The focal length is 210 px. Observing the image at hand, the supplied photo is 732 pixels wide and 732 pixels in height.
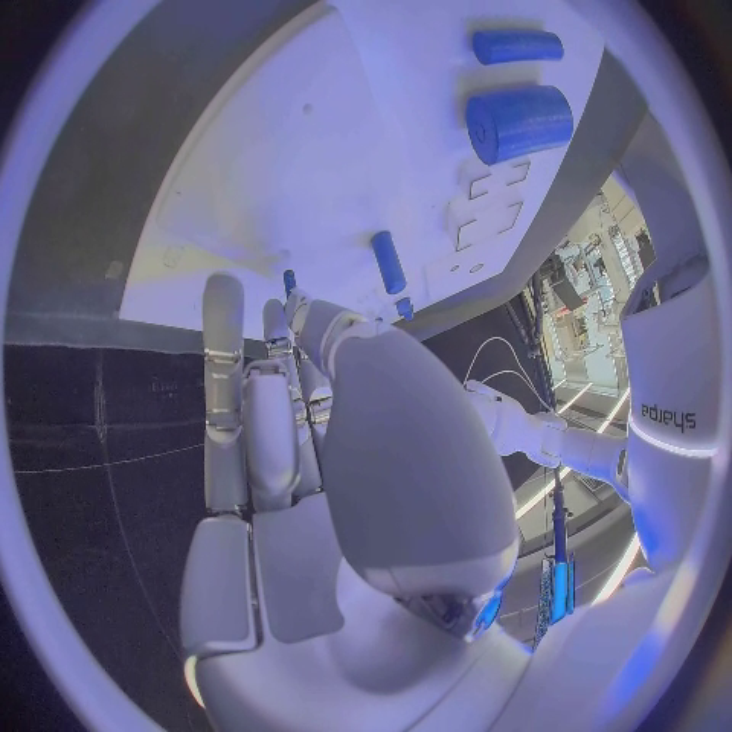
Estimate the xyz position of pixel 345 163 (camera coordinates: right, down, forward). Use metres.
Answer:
(-0.008, -0.094, 0.098)

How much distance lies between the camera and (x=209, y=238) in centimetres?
10.5

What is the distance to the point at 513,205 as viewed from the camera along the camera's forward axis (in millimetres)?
133

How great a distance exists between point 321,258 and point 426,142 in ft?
0.37

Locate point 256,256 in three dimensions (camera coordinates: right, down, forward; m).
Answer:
(-0.080, -0.068, 0.141)

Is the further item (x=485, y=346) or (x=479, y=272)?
(x=485, y=346)

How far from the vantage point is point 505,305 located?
2.321 feet

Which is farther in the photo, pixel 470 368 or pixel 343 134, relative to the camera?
pixel 470 368

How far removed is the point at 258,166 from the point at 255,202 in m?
0.02

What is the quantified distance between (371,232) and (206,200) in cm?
12.5

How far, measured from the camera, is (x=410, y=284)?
271 millimetres

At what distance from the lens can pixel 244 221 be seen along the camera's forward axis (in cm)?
10.8

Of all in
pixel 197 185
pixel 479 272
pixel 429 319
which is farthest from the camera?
pixel 429 319

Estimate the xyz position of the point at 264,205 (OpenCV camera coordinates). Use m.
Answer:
(-0.058, -0.079, 0.104)

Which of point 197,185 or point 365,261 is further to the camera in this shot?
point 365,261

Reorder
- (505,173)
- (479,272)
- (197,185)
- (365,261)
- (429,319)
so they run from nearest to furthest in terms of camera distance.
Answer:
(197,185) → (505,173) → (365,261) → (479,272) → (429,319)

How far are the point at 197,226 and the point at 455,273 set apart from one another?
12.19 inches

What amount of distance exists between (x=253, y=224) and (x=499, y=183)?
18.6cm

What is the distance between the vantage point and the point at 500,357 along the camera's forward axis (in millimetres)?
711

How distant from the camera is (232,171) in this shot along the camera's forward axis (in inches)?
3.01

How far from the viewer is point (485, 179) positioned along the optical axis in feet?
0.37

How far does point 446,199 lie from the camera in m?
0.14

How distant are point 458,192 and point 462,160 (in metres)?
0.03
